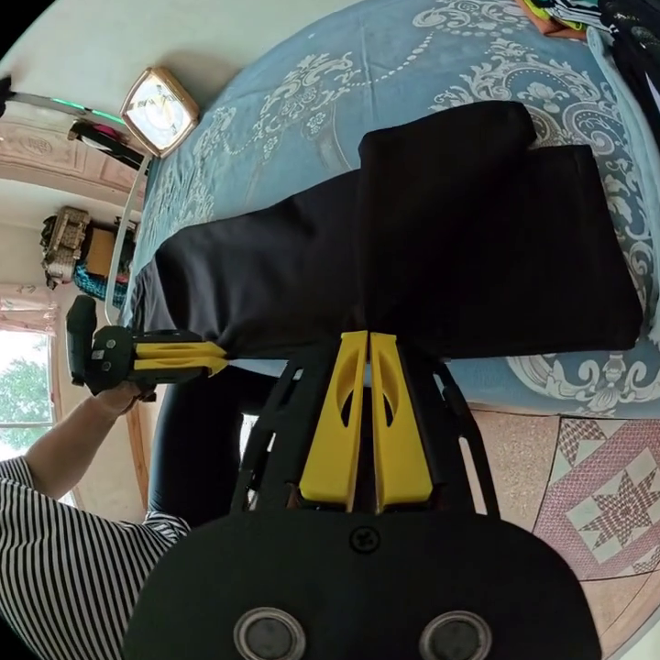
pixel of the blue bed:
307,115
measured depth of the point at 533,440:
677 mm
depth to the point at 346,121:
373 mm
